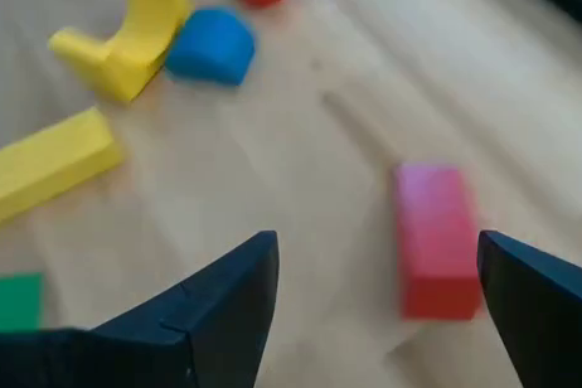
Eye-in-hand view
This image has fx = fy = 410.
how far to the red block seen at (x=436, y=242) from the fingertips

1.7 inches

